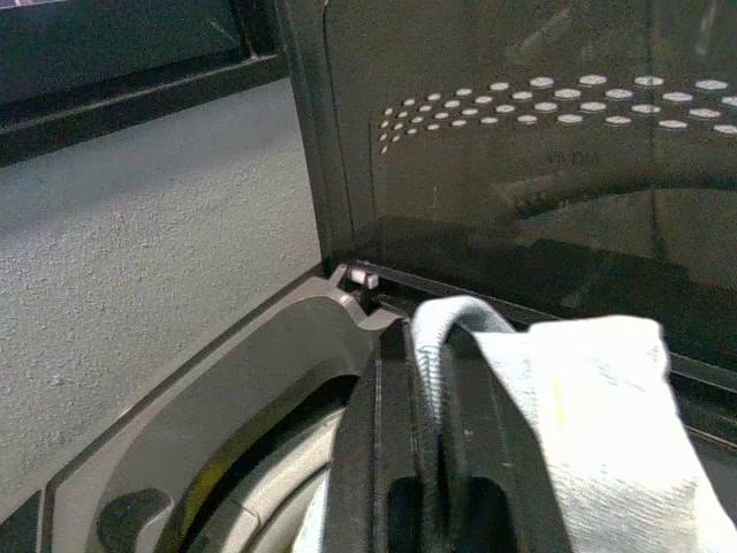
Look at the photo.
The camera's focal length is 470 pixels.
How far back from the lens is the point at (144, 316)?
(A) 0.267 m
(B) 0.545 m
B
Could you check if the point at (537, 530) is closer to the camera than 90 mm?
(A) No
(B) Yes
B
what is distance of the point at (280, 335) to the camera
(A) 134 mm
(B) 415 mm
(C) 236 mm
B
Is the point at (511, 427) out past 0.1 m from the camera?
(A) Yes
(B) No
B
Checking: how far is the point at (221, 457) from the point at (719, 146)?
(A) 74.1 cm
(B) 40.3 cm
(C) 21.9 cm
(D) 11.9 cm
B
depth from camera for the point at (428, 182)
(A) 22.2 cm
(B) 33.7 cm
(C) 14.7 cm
B
